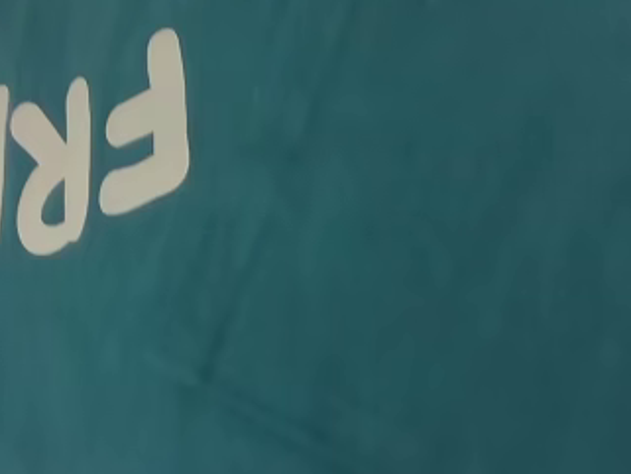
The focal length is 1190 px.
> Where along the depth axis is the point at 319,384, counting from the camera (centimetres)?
Close to 27.1 cm.
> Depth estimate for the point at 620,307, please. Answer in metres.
Its depth is about 0.230 m.
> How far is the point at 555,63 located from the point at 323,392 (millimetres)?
~88 mm
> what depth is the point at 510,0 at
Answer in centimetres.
Somewhere near 26.0 cm.
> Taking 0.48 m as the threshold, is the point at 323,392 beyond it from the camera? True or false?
False
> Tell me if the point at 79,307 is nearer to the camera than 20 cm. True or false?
False
